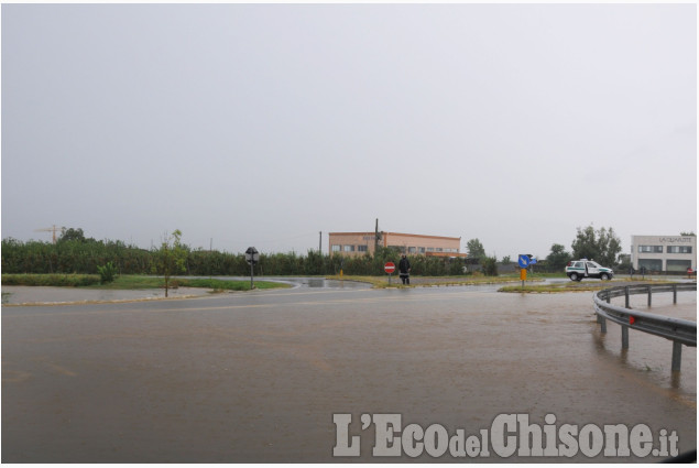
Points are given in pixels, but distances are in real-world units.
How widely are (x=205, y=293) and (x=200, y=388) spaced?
1832cm

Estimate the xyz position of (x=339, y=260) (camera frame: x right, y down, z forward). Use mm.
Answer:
(-890, 2374, 52906)

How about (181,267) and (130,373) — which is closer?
(130,373)

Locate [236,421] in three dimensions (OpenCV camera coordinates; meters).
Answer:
(-1.05, 1.74, 5.46)

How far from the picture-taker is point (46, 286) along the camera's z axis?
30.4 m

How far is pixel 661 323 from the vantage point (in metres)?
8.12

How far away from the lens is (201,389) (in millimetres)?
6766

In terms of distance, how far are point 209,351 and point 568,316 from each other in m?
10.00

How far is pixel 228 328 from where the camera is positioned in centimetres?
1238

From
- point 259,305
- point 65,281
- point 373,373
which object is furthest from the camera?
point 65,281

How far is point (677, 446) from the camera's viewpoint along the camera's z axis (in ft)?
16.0

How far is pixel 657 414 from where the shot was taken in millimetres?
5812

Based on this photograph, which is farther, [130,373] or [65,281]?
[65,281]

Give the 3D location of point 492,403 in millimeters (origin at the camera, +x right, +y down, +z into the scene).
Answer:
(1493, 1769, 6145)

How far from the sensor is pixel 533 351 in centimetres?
952

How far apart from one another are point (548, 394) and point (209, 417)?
3.67 m

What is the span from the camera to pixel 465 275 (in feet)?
171

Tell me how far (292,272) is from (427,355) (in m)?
42.3

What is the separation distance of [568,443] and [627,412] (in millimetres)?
1283

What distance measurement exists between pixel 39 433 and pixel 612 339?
9842 mm

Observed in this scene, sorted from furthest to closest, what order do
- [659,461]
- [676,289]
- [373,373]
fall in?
1. [676,289]
2. [373,373]
3. [659,461]

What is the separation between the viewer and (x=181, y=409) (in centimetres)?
588
